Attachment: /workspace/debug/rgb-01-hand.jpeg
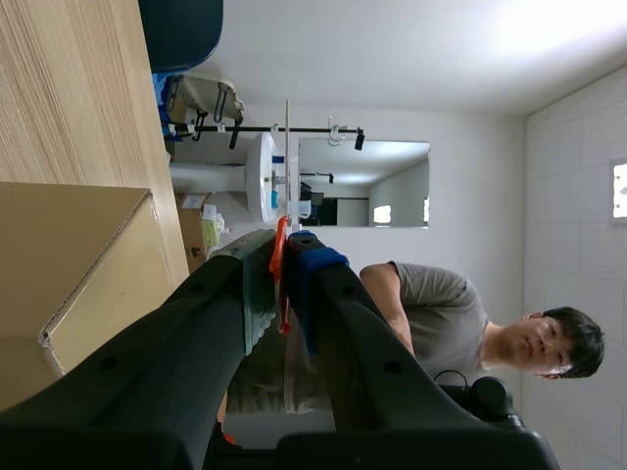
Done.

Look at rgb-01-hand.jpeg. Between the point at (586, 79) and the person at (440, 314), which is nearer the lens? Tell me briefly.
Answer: The person at (440, 314) is nearer.
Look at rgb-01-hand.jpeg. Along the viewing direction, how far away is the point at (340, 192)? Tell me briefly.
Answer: Somewhere near 2.71 m.
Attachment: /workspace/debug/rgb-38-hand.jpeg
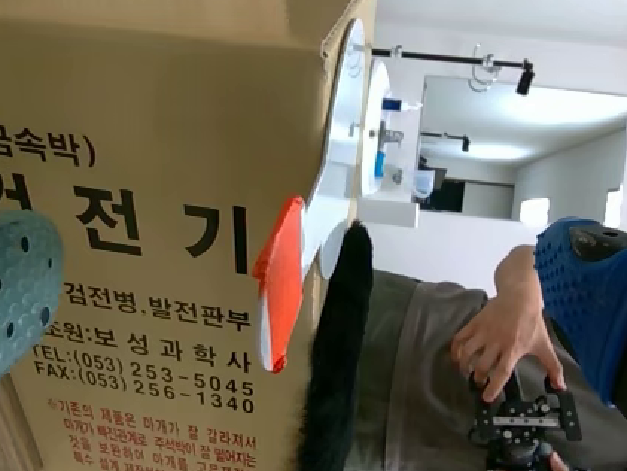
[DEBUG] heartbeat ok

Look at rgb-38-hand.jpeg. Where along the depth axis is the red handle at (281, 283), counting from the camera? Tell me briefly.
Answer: Looks like 0.09 m.
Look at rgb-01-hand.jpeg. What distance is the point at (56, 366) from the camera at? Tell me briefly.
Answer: 0.12 m.
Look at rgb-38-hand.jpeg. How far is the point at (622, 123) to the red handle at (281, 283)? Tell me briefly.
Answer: ~2.66 m
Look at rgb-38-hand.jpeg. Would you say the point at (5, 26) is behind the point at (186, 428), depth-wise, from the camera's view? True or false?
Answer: False
